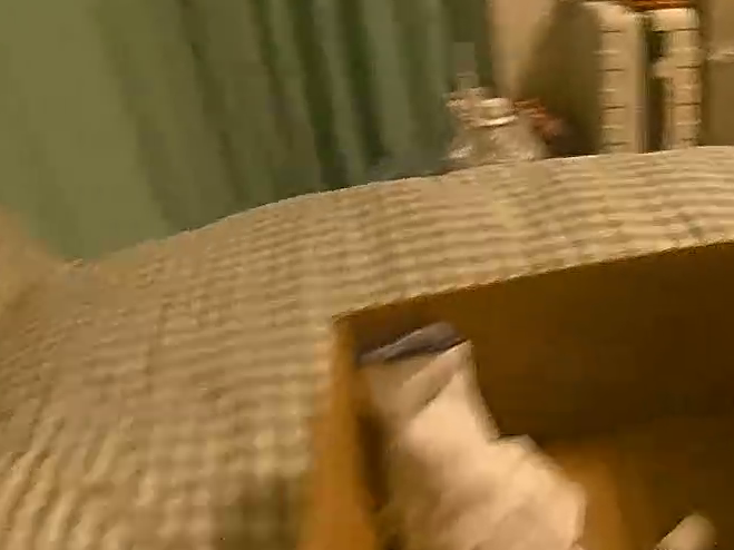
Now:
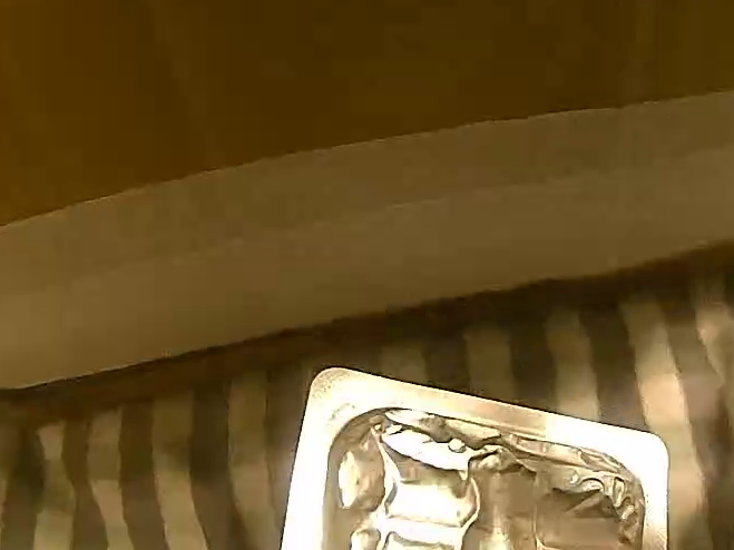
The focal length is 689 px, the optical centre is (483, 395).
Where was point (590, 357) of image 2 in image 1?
out of view
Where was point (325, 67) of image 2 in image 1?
out of view
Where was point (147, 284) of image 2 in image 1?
out of view
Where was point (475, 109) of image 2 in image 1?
out of view
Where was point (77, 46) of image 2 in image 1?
out of view
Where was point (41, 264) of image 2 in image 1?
out of view
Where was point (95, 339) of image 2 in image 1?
out of view
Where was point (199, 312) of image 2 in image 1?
out of view
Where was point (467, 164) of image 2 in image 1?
out of view
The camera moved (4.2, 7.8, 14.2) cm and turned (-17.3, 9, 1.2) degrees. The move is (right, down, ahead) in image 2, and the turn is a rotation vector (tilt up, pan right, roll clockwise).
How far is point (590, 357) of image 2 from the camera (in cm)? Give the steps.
In image 1: out of view, so can't triangulate
Depth ≈ 14.4 cm
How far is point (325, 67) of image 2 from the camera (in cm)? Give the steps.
In image 1: out of view, so can't triangulate
Depth ≈ 8.0 cm
